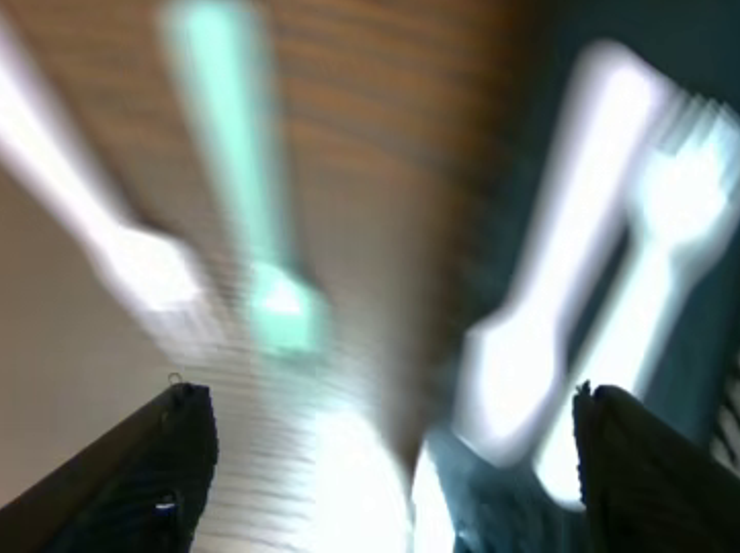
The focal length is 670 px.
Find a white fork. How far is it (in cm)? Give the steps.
Location: (702, 171)
Endpoints: (544, 485), (730, 113)
Apparent span = sqrt((730 - 544)^2 + (485 - 113)^2) = 416 px
Actual span: about 16.7 cm
Distance = focal length * actual span / apparent span = 670 * 16.7 / 416 = 26.9 cm
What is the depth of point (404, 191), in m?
0.255
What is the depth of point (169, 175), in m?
0.249
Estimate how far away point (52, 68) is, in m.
0.240
